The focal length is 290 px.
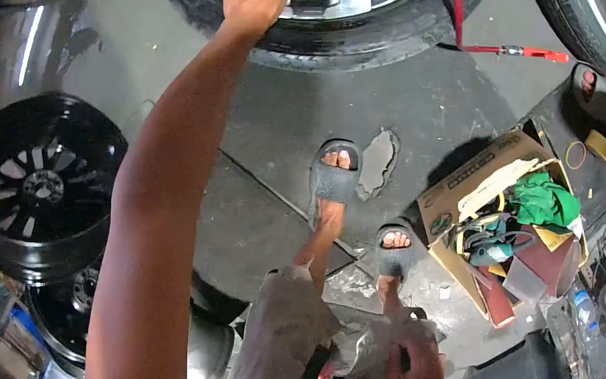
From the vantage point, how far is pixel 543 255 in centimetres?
46.3

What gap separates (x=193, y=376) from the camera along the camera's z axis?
2.599 ft

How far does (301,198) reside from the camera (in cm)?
76.9

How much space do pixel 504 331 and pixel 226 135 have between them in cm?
133.7

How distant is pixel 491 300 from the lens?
593 millimetres

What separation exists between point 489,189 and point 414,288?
1.720ft

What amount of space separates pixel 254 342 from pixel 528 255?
0.61 m

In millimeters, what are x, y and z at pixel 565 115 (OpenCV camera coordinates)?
(668, -229, 502)

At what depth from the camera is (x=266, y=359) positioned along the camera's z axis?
0.33 meters

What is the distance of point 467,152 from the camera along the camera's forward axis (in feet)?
2.13

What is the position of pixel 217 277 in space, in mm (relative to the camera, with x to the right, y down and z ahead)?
(-321, 320, 1014)

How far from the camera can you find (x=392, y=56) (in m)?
0.42

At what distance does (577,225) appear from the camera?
418 mm

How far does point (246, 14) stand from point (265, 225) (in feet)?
2.13

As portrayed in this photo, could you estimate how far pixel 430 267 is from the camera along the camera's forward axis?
819 millimetres

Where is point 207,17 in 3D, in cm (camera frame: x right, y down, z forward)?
(-16.5, -30.4, 42.2)

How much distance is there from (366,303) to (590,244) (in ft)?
3.07

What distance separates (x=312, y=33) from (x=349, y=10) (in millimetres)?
70
